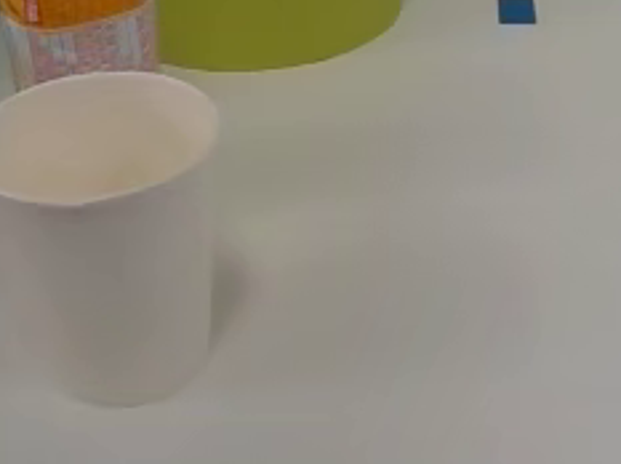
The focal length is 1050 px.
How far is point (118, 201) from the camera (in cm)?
26.6
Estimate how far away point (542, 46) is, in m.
0.51
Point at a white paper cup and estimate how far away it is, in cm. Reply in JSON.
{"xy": [105, 220], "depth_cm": 26.8}
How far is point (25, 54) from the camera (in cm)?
35.2
